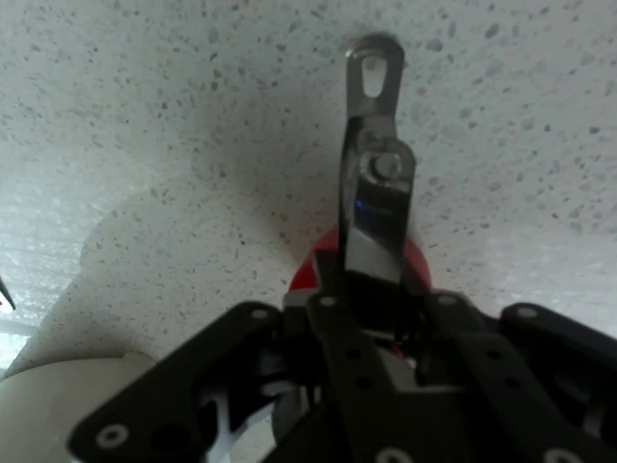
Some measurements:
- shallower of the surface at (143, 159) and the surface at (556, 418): The surface at (556, 418)
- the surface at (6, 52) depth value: 7.8 inches
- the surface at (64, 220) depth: 9.8 inches
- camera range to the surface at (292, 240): 9.0 inches
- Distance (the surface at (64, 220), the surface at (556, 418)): 9.6 inches
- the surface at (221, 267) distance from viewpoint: 9.7 inches
